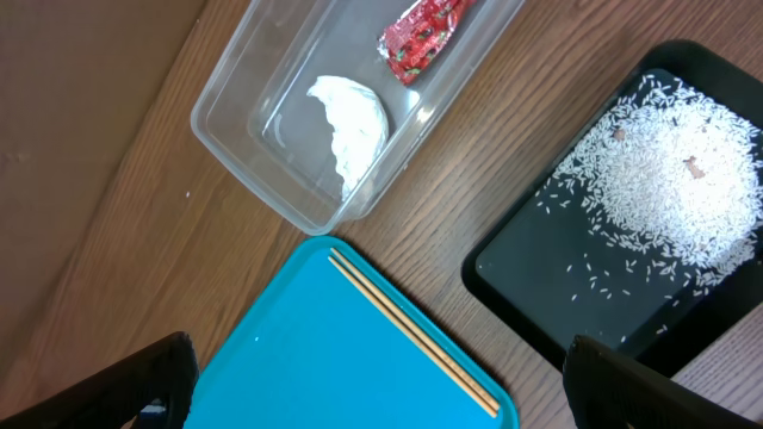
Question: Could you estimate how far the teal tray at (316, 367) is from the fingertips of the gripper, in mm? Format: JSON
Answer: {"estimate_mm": 398}

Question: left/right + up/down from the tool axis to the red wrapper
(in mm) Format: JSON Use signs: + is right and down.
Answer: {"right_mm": 33, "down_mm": -69}

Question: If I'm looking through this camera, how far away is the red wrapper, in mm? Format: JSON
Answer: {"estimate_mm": 379}

